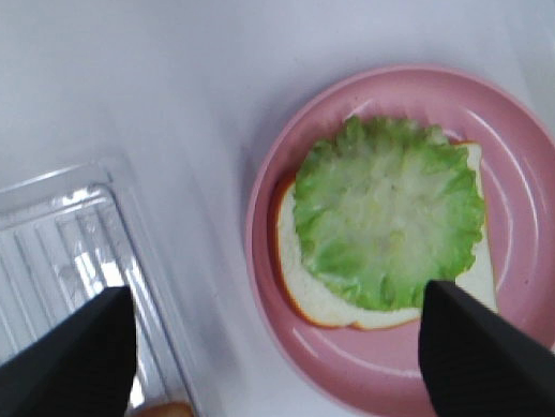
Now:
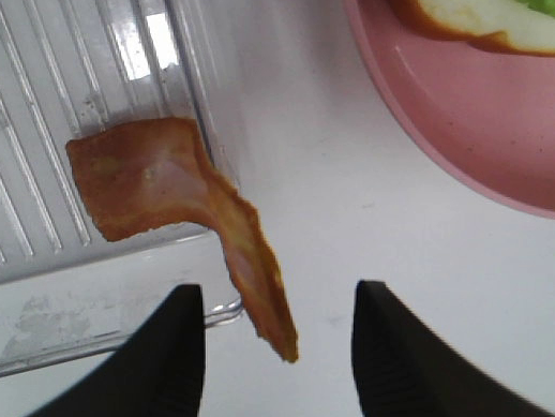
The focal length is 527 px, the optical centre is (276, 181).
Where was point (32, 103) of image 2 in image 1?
hidden
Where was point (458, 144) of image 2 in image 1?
[350, 386]
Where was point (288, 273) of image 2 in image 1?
out of view
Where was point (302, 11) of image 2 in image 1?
[244, 320]
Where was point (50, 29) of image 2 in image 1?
hidden
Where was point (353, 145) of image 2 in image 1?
[288, 395]
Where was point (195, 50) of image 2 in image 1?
[184, 355]
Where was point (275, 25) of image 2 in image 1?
[230, 331]
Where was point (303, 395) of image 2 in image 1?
out of view
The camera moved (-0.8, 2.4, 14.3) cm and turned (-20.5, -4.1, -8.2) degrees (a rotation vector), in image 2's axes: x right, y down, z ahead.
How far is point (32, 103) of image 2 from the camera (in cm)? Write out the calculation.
Match in image 1: hidden, so can't triangulate
Depth by eye ≈ 18.4 cm
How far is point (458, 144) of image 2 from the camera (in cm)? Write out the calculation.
Match in image 1: (350, 386)
Lens distortion: small
Corrected for the turn = (350, 386) rotated by (20.5, 4.1, 8.2) degrees = (367, 200)
Parallax in x = 367 - 458 = -91 px
Pixels from centre = 367 - 276 = 91 px
Depth = (focal length · move right - pixels from centre · move ahead) / parallax = (527 · (-0.8) - 91 · 14.3) / (-91) = (-421.6 - 1301.3) / (-91) = -1722.9 / (-91) = 18.9 cm
